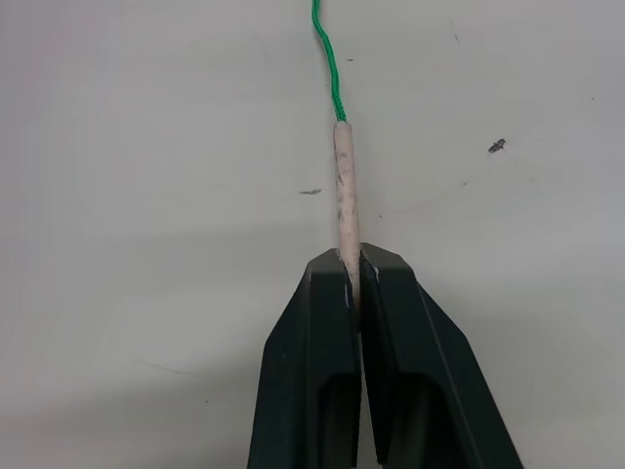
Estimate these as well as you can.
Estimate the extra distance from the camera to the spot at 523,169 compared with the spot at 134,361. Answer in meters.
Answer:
0.026 meters
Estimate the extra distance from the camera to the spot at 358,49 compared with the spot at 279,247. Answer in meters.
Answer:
0.023 meters
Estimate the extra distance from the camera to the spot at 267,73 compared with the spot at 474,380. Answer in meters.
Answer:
0.062 meters
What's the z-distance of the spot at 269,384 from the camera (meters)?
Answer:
0.061 meters
